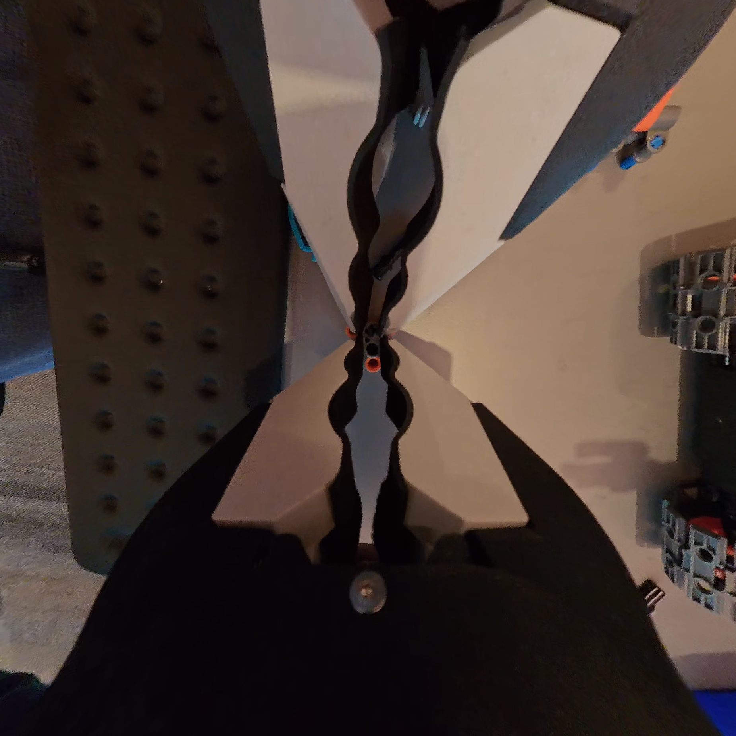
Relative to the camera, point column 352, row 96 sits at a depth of 7cm.
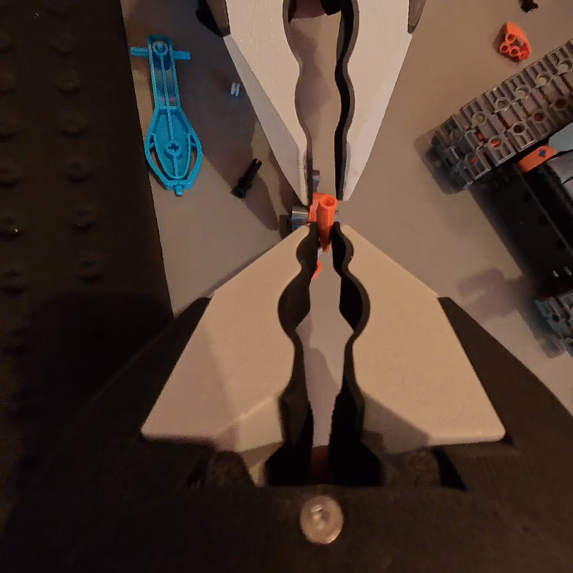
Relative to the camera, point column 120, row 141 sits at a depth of 17cm.
